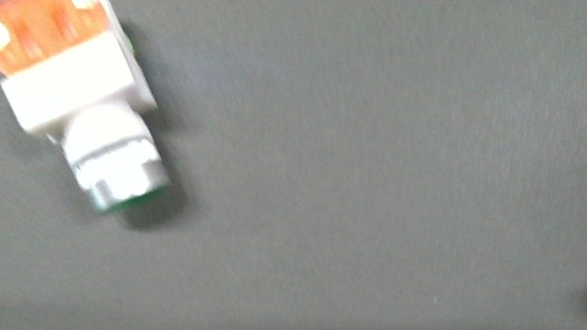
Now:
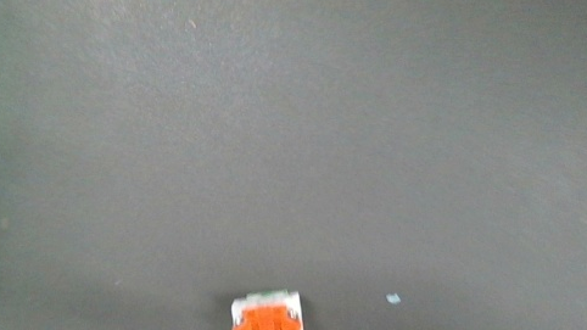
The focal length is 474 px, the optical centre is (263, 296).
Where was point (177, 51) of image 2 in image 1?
out of view
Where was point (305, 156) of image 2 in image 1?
out of view
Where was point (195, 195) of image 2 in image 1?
out of view
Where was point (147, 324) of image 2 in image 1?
out of view
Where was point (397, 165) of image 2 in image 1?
out of view
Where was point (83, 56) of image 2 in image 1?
out of view
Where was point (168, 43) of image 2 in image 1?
out of view
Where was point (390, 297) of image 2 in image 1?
out of view
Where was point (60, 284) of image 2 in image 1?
out of view
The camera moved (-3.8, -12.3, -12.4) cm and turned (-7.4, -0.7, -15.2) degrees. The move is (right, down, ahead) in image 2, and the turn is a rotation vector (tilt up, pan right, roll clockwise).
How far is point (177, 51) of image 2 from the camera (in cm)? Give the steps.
In image 1: out of view, so can't triangulate
Depth by eye ≈ 23.9 cm
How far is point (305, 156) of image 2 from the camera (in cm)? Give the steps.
In image 1: out of view, so can't triangulate
Depth by eye ≈ 24.9 cm
